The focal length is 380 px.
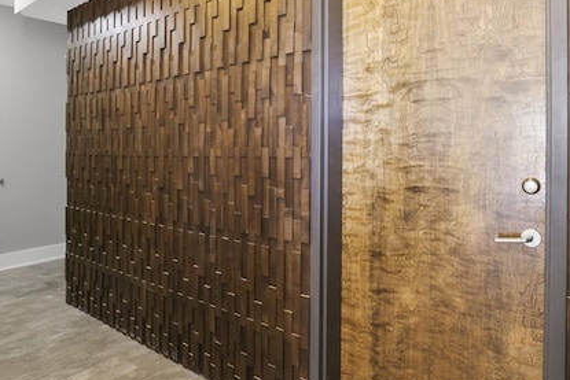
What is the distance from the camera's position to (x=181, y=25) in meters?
2.39

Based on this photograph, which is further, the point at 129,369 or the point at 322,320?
the point at 129,369

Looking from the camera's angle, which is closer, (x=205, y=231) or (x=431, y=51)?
(x=431, y=51)

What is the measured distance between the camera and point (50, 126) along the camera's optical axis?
484cm

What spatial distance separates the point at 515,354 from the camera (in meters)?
1.50

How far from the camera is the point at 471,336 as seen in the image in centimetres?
160

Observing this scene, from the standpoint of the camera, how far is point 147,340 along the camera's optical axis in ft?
9.40

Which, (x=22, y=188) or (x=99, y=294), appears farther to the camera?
(x=22, y=188)

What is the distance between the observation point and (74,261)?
357cm

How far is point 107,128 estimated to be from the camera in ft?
10.2

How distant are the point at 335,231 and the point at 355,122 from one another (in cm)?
55

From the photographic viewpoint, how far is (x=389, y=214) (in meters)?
1.78

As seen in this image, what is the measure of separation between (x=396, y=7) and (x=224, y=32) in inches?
39.3

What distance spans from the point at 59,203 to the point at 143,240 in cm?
290

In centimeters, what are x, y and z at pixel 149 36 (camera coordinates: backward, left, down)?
(-264, 96, -110)

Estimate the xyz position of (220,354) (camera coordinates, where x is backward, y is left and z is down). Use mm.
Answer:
(-2362, 371, 956)

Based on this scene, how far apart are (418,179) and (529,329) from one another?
2.35ft

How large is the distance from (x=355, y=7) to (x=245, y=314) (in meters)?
1.74

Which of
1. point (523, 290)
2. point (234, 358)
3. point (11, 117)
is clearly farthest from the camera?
point (11, 117)

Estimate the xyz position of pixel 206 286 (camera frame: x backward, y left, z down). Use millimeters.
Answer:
(-2397, 467, 570)

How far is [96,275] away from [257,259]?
6.15 ft

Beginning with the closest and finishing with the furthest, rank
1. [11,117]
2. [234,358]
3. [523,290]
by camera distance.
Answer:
[523,290] → [234,358] → [11,117]

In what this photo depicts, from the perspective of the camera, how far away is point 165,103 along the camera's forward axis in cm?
257
